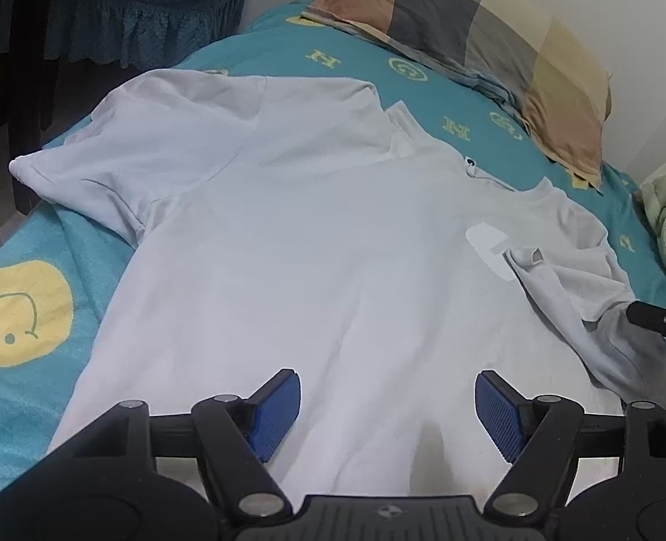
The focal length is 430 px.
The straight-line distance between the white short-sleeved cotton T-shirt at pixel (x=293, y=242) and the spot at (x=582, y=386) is 223 millimetres.
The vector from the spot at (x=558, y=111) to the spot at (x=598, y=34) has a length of 414 millimetres.
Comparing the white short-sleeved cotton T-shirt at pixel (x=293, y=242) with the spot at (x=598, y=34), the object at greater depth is the spot at (x=598, y=34).
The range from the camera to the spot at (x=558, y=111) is 778 millimetres.
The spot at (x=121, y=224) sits 217 millimetres from the camera.
